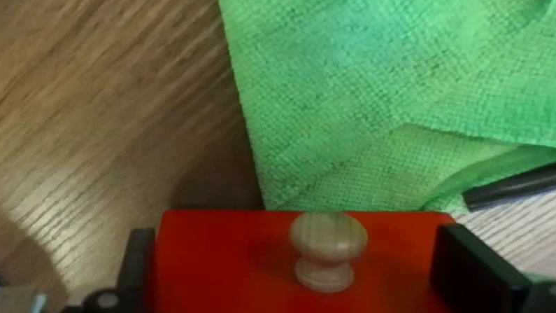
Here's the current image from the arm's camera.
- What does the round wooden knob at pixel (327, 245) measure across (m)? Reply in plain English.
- The true width of the round wooden knob at pixel (327, 245) is 0.020 m.
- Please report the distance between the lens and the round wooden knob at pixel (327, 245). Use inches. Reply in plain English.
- Seen from the camera, the round wooden knob at pixel (327, 245) lies at a depth of 6.3 in.
